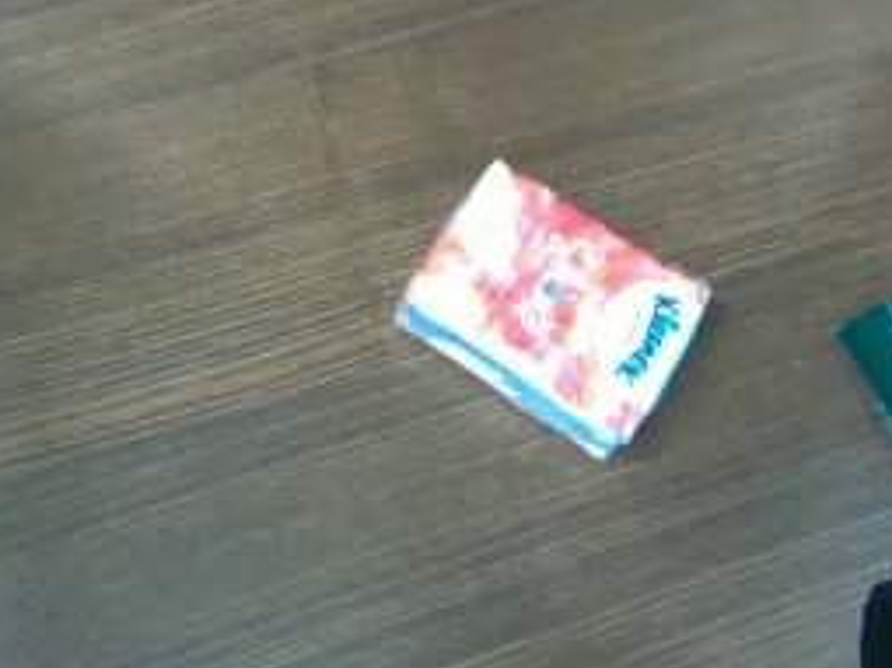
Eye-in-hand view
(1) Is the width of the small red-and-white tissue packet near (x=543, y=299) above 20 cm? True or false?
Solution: false
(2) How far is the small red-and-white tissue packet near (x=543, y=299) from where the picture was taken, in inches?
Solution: 12.5
